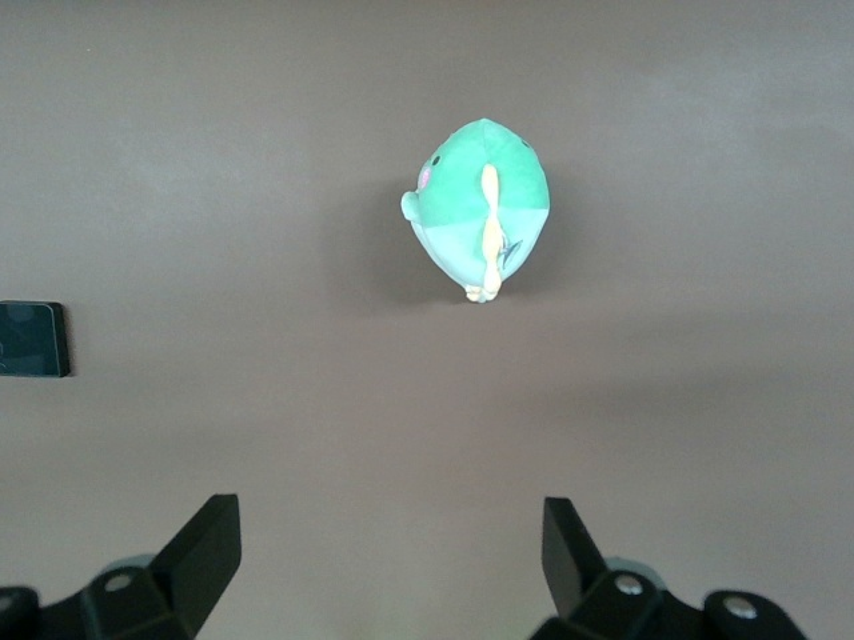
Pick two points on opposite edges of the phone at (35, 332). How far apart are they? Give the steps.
Real size ≈ 8.4 cm
Edge pixels: (35, 301), (35, 376)
Size in pixels = 376 − 301 = 75 px
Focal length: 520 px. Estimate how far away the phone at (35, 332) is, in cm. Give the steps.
Depth = focal length × real size / size in pixels = 520 × 8.4 / 75 = 58.2 cm
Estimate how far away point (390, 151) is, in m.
0.539
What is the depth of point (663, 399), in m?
0.586
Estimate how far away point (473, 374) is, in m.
0.582
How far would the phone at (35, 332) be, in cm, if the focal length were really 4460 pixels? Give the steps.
Depth = focal length × real size / size in pixels = 4460 × 8.4 / 75 = 499.5 cm
